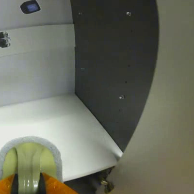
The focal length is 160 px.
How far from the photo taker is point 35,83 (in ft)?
1.313

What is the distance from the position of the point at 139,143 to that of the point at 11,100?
1.124 feet

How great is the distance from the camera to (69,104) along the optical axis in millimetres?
420

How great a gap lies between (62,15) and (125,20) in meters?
0.203

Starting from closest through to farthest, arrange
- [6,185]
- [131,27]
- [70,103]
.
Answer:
[6,185] → [131,27] → [70,103]

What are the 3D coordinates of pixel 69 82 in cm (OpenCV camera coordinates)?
(-7.9, -4.8, 46.0)

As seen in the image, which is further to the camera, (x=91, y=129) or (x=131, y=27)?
(x=91, y=129)

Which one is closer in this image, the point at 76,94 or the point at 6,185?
the point at 6,185

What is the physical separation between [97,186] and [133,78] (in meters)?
0.332

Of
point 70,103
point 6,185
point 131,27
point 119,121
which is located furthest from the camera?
point 70,103

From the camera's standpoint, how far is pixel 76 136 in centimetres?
31.9

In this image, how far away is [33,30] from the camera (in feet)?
1.071

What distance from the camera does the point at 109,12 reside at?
0.801 ft

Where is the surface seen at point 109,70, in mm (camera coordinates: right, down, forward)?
(26, -57, 304)

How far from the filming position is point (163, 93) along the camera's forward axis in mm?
189

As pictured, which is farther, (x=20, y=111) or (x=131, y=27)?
(x=20, y=111)

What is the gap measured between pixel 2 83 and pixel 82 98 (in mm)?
222

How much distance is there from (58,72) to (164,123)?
0.321 metres

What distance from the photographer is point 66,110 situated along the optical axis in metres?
0.395

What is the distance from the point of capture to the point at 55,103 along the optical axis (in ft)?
1.367

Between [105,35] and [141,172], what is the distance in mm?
273

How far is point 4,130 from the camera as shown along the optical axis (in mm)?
293

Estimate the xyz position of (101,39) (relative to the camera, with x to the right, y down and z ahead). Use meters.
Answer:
(0.017, -0.125, 0.297)
